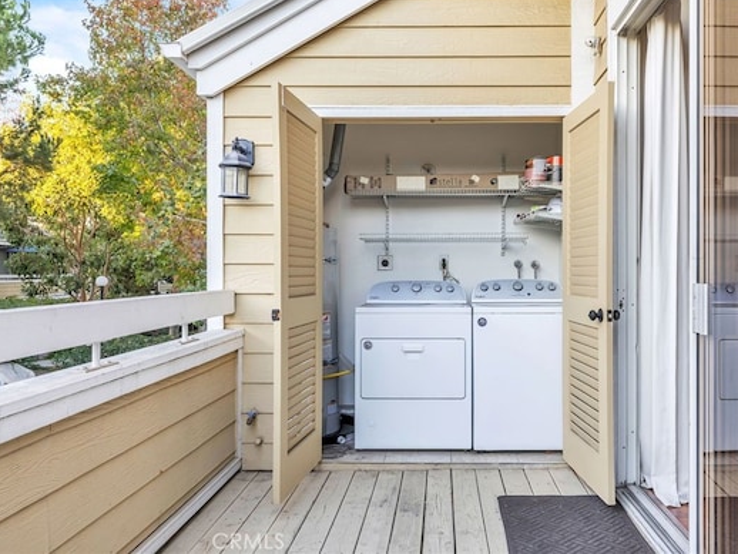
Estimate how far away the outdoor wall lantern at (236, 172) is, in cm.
256.8
